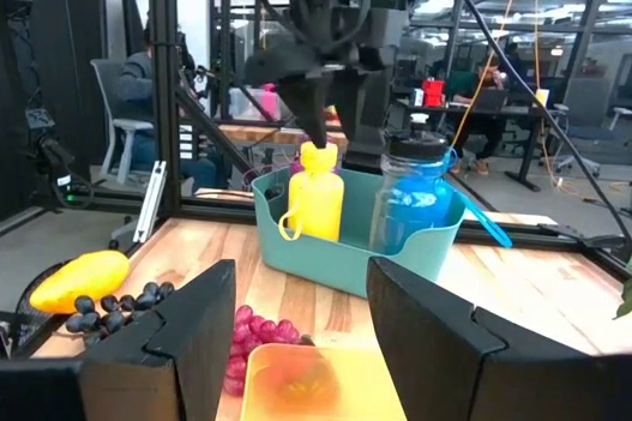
Ignoring left-right and up-down, how far ahead of the fingers along the tool axis is the yellow bottle at (312, 200) in inches? Roughly is fine. -> 15 inches
State whether the yellow bottle at (312, 200) appears left or right of the gripper. -> right
